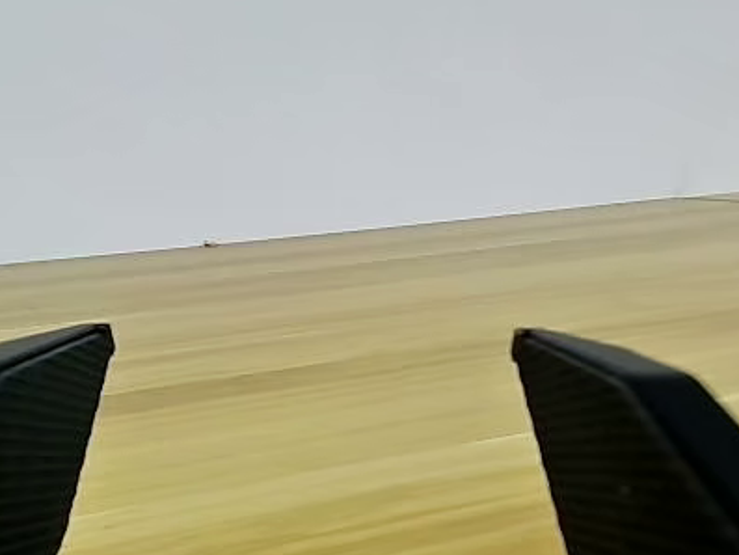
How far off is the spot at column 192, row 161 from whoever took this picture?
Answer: 27 inches
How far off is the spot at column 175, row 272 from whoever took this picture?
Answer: 23 inches
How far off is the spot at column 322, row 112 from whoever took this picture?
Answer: 29 inches
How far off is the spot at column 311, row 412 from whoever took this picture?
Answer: 12 inches
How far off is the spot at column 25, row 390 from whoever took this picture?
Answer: 3 inches
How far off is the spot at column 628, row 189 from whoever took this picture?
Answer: 37 inches
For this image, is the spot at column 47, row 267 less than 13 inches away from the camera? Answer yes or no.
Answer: no
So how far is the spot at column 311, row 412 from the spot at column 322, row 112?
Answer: 20 inches
